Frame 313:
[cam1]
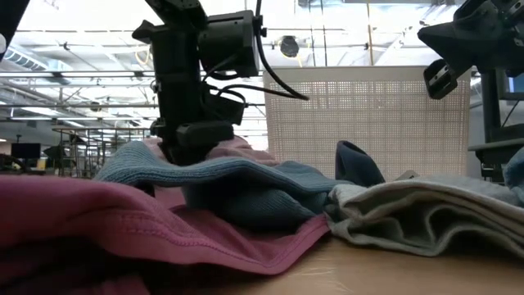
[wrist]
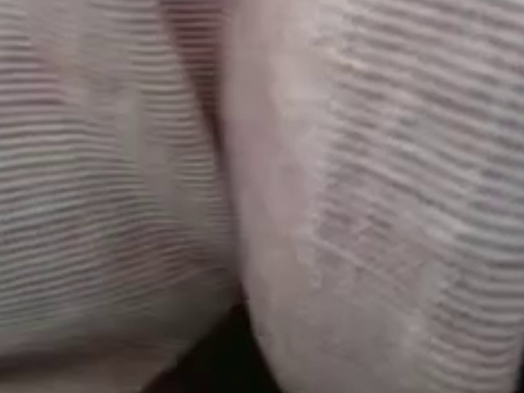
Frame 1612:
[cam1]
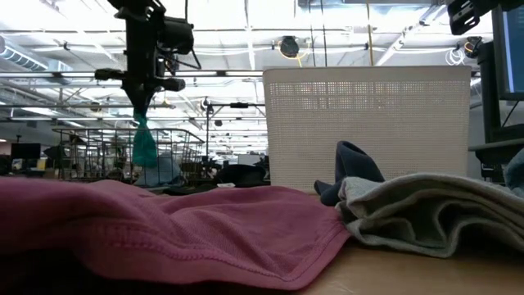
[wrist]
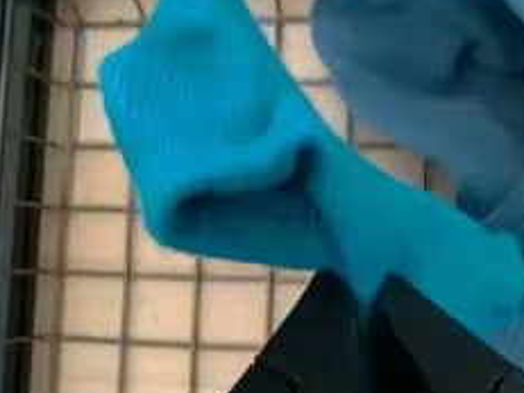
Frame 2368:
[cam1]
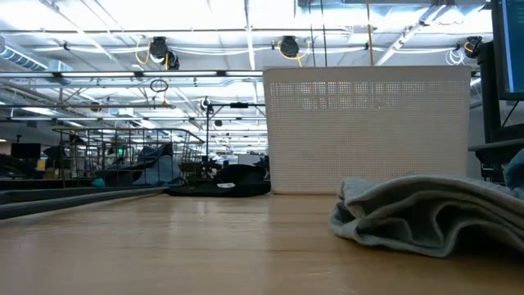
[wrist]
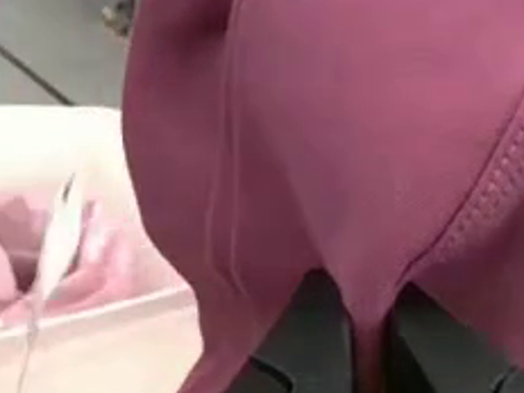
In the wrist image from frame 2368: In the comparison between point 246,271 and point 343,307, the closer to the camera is point 343,307.
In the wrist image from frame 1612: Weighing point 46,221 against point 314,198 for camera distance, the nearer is point 314,198.
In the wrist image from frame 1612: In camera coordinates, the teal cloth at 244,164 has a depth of 10 cm.
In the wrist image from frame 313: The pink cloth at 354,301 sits 7 cm from the camera.
